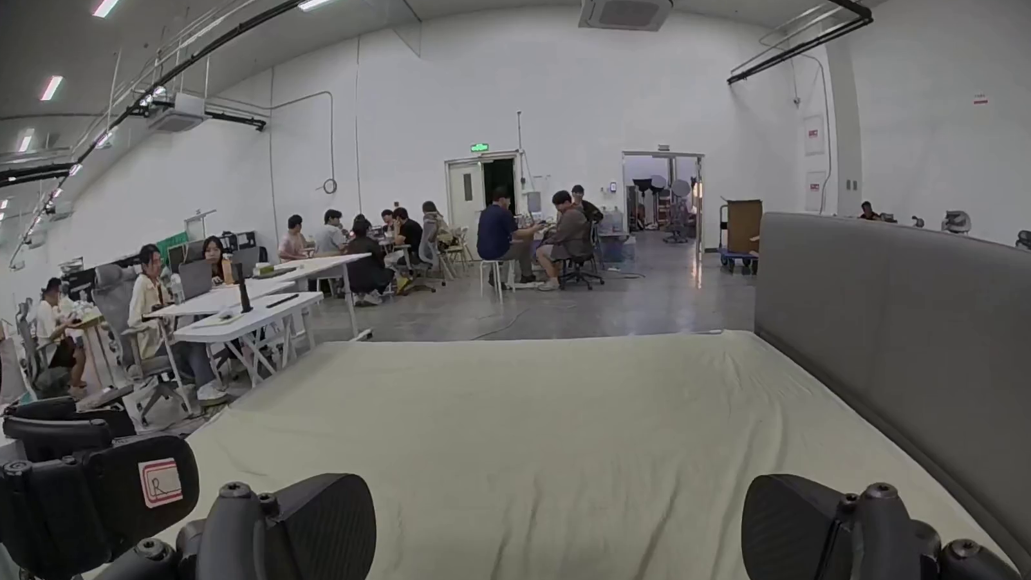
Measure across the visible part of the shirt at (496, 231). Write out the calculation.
Real size ≈ 62.0 cm
Edge pixels: (494, 259), (499, 205)
Size in pixels = √((499 − 494)² + (259 − 205)²) = 54 px
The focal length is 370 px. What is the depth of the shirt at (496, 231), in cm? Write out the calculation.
Distance from the camera = focal length × real size ÷ size in pixels = 370 × 62.0 ÷ 54 = 424.8 cm
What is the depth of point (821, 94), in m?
5.428
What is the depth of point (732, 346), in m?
1.307
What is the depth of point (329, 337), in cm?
302.6
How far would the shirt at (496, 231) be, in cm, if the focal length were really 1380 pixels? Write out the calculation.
Distance from the camera = focal length × real size ÷ size in pixels = 1380 × 62.0 ÷ 54 = 1584.4 cm
